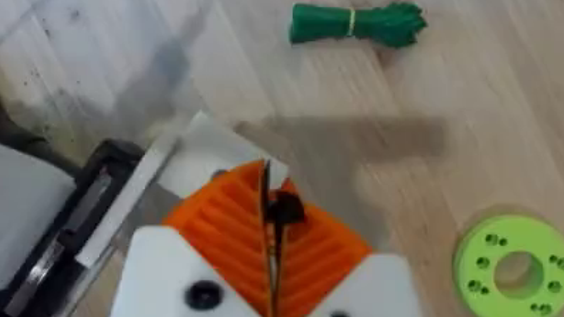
[request] please estimate depth for the lime disc at 516,270
Say it as you would aloud.
[reply] Four hundred eighteen millimetres
[request] how far away is the lime disc at 516,270 from pixel 509,246
Say it as you would aloud.
[reply] Thirty-two millimetres
[request] Any idea how far pixel 320,192 is from pixel 483,181? Say it as you would aloud.
[reply] One hundred twenty-nine millimetres
[request] what is distance of pixel 408,168 to the camera
Say it as you would aloud.
[reply] Four hundred sixteen millimetres
